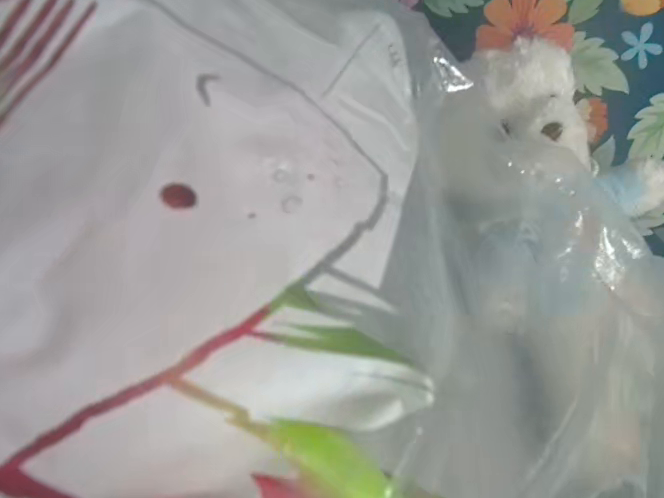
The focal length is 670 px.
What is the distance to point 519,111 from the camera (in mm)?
472

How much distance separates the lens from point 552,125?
0.459 meters

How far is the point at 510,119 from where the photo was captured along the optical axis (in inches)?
18.57

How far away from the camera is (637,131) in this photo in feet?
1.911

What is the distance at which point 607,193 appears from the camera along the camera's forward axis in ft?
1.708

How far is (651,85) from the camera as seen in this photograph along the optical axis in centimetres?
56.6
